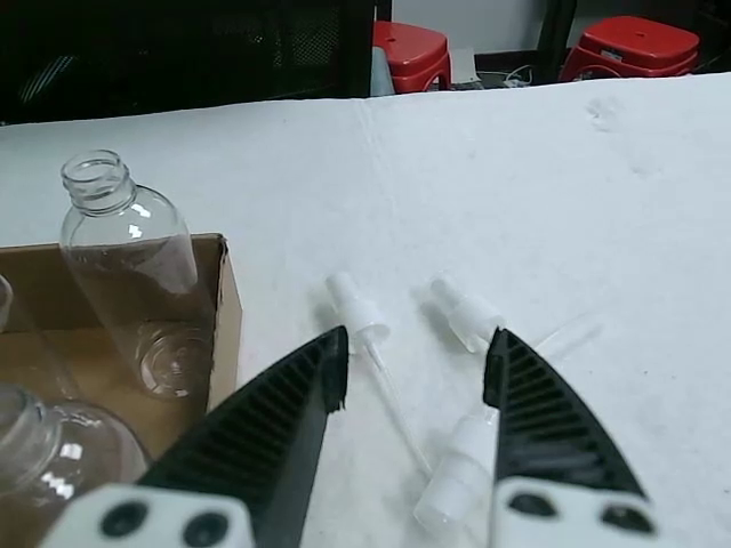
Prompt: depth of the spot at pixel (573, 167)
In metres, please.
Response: About 0.39 m.

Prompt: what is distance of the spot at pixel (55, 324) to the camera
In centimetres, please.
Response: About 26 cm.

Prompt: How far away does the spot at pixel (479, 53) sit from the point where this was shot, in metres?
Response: About 2.02 m.

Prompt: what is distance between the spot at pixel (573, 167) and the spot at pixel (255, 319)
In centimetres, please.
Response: About 27 cm.

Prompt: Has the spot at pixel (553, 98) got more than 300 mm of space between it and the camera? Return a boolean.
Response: True

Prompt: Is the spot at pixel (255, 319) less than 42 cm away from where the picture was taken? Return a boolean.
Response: True

